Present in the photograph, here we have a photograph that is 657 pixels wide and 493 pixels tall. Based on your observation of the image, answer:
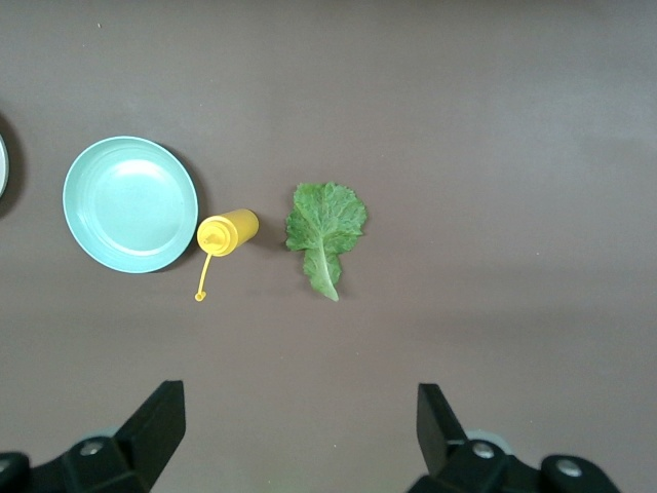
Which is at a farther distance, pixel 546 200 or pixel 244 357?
pixel 244 357

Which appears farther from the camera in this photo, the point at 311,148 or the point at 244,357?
the point at 244,357

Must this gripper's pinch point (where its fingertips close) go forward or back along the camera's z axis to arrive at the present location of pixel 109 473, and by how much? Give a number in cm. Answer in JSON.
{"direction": "back", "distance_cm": 6.9}

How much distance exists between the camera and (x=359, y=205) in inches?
23.06

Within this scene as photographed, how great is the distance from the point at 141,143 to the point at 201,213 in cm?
12.7

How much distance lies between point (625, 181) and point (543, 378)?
1.068ft

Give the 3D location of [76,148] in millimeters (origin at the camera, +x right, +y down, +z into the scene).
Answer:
(-378, -148, 585)

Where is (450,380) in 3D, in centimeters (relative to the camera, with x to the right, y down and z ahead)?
(19.2, 21.3, 63.8)

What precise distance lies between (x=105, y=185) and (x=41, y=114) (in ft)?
0.450

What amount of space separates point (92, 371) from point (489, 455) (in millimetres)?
717

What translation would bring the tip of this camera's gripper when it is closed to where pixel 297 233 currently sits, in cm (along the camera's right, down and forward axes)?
(-3.9, -8.1, 42.5)

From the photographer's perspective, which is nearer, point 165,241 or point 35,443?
point 165,241

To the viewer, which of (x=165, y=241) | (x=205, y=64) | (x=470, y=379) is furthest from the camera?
(x=470, y=379)

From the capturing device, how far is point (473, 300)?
613mm

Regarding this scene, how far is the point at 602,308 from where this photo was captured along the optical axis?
611mm

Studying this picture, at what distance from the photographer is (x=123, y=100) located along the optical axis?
57.1 centimetres

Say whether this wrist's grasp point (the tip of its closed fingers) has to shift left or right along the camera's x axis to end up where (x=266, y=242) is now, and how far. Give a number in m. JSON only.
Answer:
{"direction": "left", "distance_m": 0.087}

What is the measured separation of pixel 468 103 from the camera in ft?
1.840

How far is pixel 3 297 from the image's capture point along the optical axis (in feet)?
2.070

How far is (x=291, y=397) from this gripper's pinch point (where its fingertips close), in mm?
524

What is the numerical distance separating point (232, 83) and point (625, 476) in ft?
2.918

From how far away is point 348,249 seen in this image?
59.9cm

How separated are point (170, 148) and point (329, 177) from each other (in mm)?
236

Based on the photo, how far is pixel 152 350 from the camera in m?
0.642

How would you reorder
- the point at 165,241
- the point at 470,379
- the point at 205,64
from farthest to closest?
the point at 470,379
the point at 165,241
the point at 205,64

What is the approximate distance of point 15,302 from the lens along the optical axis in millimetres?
632

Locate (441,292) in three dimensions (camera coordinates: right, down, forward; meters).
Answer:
(0.171, 0.068, 0.612)
